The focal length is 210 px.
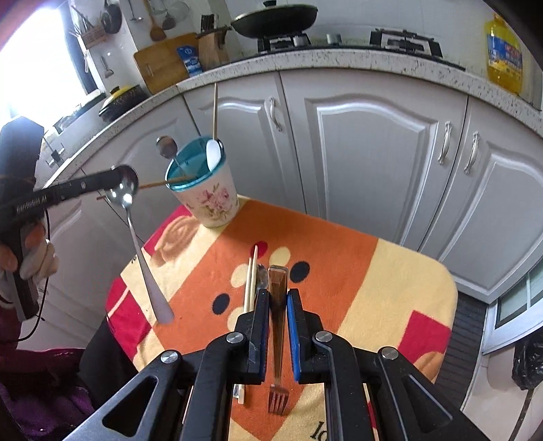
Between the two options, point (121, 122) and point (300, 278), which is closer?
point (300, 278)

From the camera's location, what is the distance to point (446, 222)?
1.484 feet

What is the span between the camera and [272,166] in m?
0.74

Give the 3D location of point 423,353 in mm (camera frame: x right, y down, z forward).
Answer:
(192, 160, 176)

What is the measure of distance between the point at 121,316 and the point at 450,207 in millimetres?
813

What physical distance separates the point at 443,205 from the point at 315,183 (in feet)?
1.34

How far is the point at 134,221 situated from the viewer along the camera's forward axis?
696mm

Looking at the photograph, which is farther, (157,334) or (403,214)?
(403,214)

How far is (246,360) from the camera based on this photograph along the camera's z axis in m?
0.07

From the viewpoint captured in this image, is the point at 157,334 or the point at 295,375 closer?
the point at 295,375

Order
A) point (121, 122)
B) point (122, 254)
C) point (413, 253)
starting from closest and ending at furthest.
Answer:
point (413, 253) < point (121, 122) < point (122, 254)

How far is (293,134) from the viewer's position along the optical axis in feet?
1.92

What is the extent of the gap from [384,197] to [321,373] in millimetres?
588

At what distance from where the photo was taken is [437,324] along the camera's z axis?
19.2 centimetres

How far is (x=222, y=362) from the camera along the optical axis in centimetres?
6.1

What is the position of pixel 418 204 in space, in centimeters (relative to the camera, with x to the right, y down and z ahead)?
(40.3, -5.5, 48.4)

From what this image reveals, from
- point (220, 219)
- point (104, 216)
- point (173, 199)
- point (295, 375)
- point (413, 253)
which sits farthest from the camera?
point (173, 199)

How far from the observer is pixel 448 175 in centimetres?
37.0

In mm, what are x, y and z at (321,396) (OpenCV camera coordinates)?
(59, 202, 177)

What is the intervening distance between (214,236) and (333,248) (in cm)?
21.8

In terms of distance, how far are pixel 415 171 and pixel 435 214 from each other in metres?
0.15

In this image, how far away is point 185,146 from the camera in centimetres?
38.5

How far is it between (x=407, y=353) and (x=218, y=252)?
33.6cm
